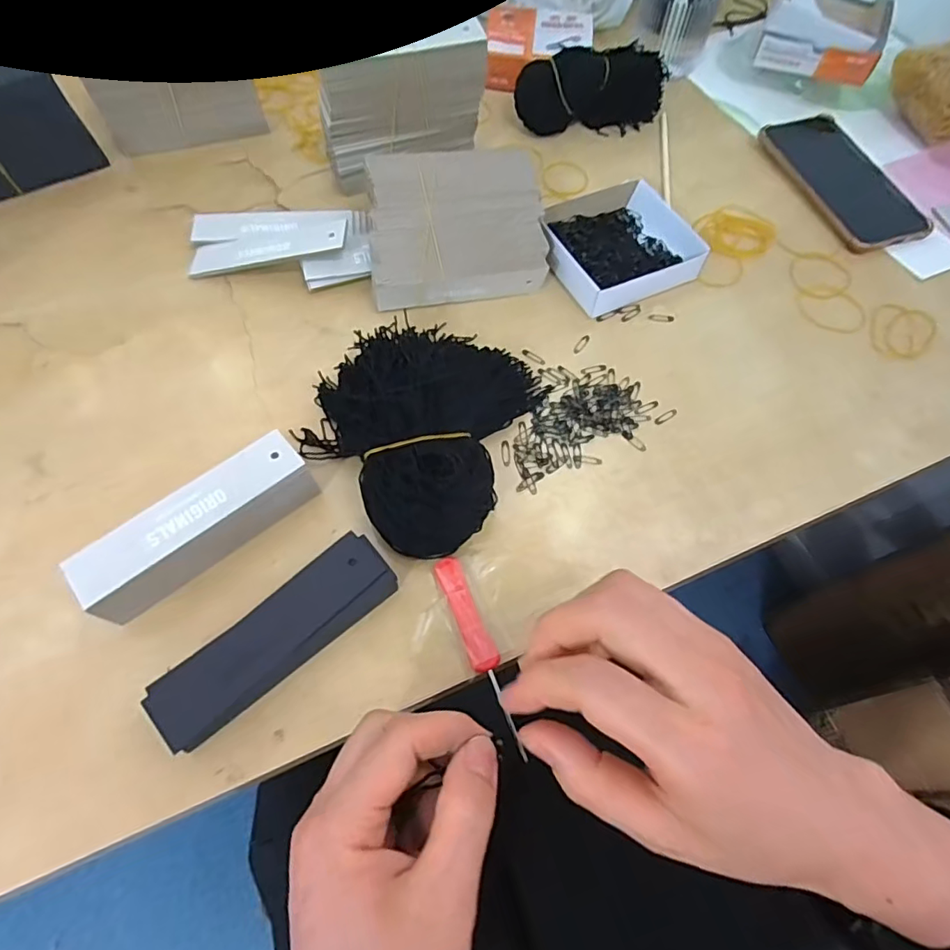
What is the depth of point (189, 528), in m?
0.286
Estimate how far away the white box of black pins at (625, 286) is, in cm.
43.9
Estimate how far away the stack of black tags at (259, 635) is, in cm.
28.3
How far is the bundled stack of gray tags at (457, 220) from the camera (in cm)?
41.1
